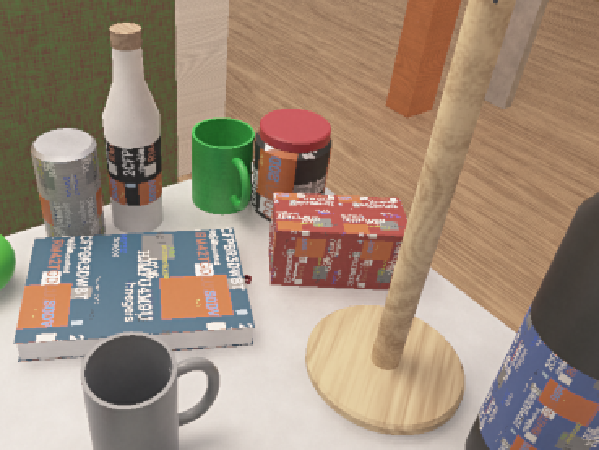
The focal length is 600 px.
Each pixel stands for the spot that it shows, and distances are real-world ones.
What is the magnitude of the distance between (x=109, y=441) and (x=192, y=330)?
152 millimetres

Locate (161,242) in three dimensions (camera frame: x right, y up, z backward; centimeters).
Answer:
(-14.8, -1.9, -62.7)

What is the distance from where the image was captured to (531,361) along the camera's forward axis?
41.0 cm

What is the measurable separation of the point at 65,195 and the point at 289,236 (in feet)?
0.764

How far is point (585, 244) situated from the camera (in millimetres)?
357

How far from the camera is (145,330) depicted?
1.736 ft

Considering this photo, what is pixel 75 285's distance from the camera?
0.562 meters

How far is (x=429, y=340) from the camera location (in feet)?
1.904

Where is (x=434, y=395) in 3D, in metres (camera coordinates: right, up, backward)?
(0.112, -0.145, -0.530)

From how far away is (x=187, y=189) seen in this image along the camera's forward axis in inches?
29.71

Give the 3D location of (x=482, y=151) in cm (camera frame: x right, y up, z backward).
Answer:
(66.1, 26.8, -229.6)

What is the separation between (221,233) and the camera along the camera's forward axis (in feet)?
2.140

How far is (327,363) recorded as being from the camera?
0.542 metres

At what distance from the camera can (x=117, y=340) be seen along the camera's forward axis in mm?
421

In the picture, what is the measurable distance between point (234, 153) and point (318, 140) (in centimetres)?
9.6
